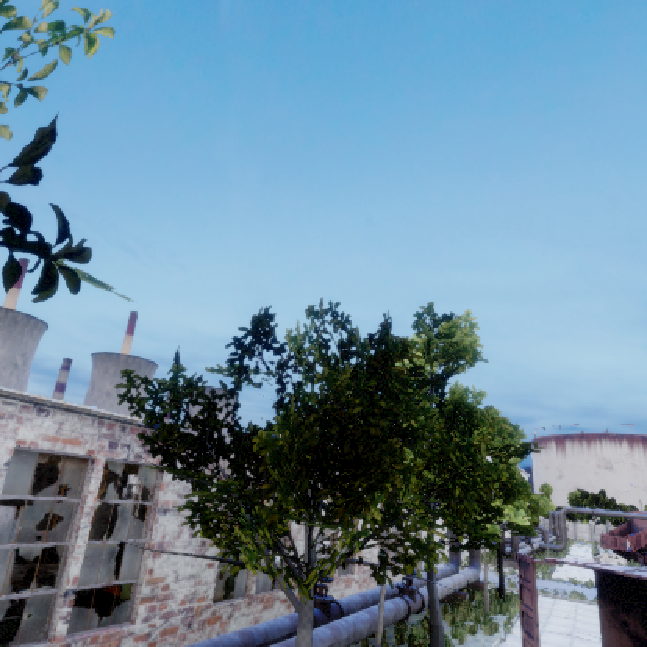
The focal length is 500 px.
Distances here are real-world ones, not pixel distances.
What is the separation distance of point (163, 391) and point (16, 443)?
2815mm

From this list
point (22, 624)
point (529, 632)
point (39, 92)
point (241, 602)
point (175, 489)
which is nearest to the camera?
point (39, 92)

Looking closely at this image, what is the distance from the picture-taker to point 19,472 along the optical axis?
20552mm

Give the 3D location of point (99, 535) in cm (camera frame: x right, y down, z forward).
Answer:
(-600, 561, 1324)

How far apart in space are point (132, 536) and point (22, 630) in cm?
1543

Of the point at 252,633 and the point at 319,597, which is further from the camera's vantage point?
the point at 319,597

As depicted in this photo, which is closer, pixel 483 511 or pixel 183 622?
pixel 183 622

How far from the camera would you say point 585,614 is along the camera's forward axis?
24.5 m

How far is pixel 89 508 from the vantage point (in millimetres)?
9563

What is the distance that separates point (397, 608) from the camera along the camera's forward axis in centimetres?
1501

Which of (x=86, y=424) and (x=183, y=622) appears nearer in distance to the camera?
(x=86, y=424)

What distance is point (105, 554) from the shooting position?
20121mm

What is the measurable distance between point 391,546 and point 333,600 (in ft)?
23.6

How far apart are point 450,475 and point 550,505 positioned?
2117 cm

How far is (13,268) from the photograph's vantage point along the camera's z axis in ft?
5.99

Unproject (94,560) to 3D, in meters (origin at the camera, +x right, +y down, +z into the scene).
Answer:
(-6.04, 6.19, 13.07)

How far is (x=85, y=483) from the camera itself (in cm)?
964

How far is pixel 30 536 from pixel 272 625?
15.1 metres

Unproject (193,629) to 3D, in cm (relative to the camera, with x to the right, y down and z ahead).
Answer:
(-312, 720, 1198)

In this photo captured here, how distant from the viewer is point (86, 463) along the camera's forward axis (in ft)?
32.2

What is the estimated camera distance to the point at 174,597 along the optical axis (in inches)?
452

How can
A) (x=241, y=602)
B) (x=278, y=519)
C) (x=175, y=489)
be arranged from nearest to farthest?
1. (x=278, y=519)
2. (x=175, y=489)
3. (x=241, y=602)

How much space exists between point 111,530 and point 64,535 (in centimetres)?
372
